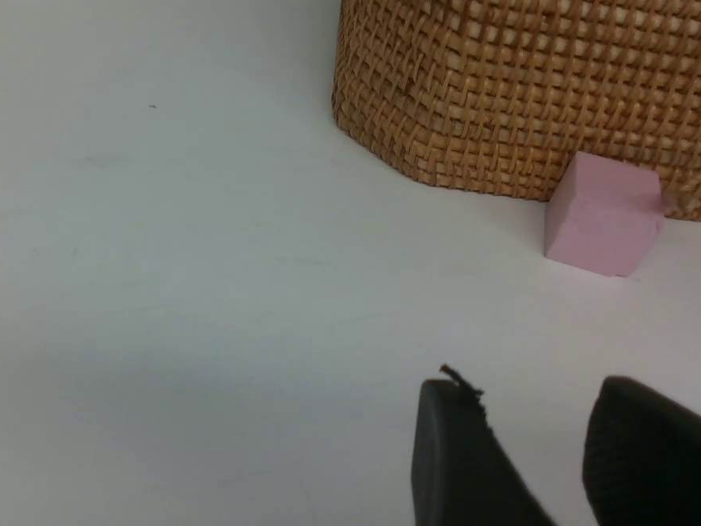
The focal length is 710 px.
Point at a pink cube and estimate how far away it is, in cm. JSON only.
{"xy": [604, 214], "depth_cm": 28.3}
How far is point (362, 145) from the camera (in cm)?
34.6
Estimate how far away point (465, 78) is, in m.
0.286
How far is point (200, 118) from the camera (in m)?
0.347
